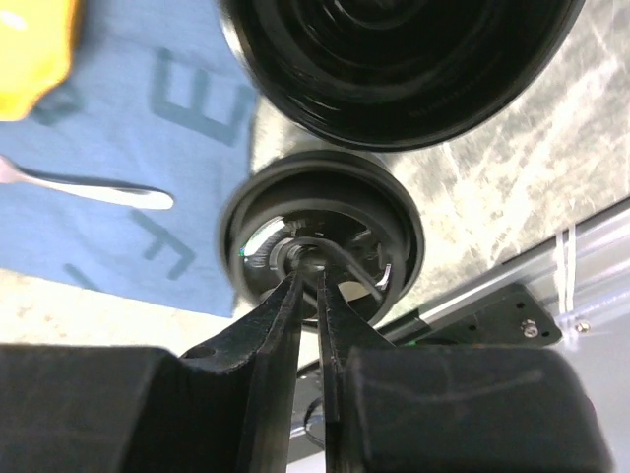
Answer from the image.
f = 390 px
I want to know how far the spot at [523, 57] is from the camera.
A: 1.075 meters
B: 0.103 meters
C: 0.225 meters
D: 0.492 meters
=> B
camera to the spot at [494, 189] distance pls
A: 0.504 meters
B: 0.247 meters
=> B
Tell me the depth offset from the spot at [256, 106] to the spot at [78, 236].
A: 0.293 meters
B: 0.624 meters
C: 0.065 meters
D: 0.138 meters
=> C
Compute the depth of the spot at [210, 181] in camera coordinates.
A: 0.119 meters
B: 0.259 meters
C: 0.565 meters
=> B
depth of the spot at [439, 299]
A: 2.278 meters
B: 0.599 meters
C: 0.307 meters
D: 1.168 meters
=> C
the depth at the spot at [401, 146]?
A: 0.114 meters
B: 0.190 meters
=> A
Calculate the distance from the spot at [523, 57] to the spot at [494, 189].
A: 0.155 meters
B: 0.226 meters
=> A
